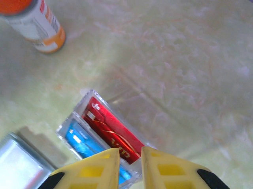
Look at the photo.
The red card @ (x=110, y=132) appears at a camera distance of 0.18 metres.
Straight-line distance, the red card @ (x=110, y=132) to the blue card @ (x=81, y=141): 0.04 metres.
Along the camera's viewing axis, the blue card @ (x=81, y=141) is 0.19 metres out.
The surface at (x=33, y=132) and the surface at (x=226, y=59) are 0.32 metres apart.
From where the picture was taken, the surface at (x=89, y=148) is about 0.18 metres away.
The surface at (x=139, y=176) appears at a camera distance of 0.16 metres.
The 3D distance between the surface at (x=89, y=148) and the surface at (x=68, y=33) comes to 0.19 metres.
